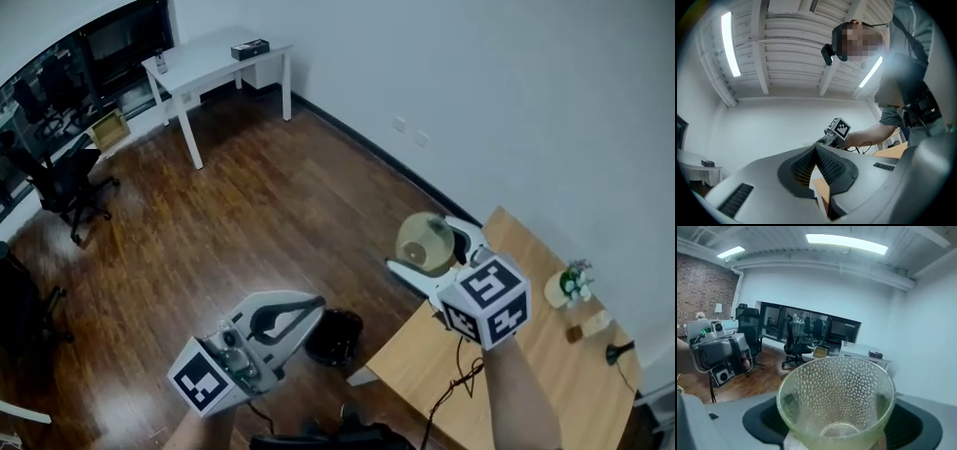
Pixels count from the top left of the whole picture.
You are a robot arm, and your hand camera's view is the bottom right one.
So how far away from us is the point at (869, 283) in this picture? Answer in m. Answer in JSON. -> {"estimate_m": 2.003}
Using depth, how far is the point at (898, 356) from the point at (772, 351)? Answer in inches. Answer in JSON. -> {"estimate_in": 117.7}
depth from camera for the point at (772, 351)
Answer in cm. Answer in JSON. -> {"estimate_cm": 279.9}
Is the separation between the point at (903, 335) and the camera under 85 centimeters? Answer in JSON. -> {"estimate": false}
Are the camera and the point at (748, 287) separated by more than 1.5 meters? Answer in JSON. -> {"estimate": true}
